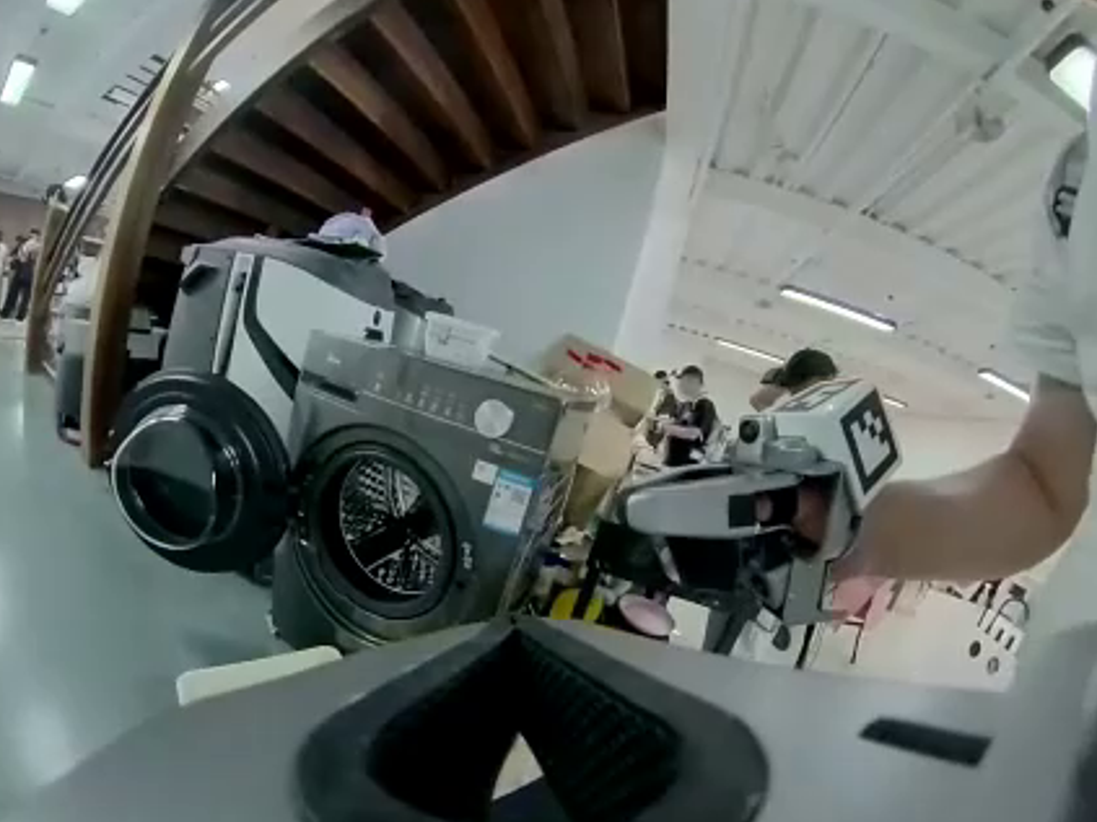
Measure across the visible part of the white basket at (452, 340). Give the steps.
Physical size ≈ 15.4 cm
Opposite edges: (427, 333), (492, 352)
Size in the image = √((492 - 427)² + (352 - 333)²) = 68 px
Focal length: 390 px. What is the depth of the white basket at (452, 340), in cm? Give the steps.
Distance from the camera = focal length × physical size / size in the image = 390 × 15.4 / 68 = 88.3 cm
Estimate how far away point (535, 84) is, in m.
1.592
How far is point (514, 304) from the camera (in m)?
2.197
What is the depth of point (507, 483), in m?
0.674
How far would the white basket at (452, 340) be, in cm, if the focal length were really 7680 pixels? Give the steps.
Distance from the camera = focal length × physical size / size in the image = 7680 × 15.4 / 68 = 1739.3 cm
